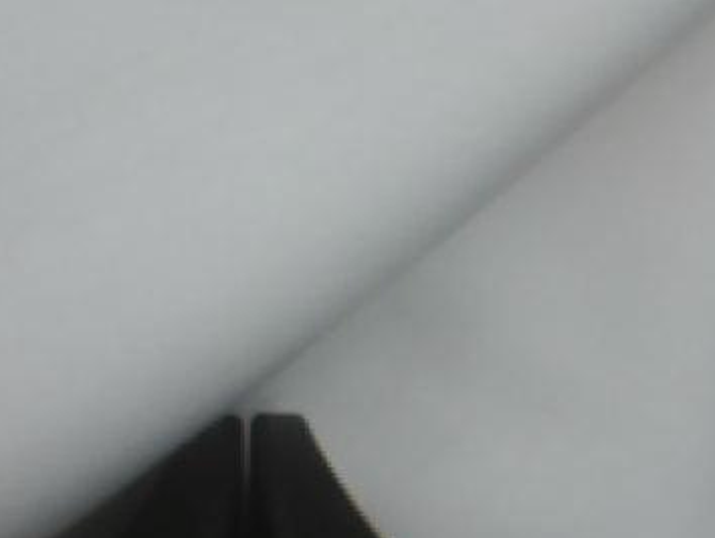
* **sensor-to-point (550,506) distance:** 14.8 cm
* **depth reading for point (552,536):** 14.7 cm
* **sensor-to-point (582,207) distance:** 15.7 cm
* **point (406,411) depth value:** 14.1 cm
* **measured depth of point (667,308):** 16.0 cm
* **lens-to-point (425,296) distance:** 14.4 cm
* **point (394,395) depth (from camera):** 14.1 cm
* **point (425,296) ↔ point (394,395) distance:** 1.5 cm
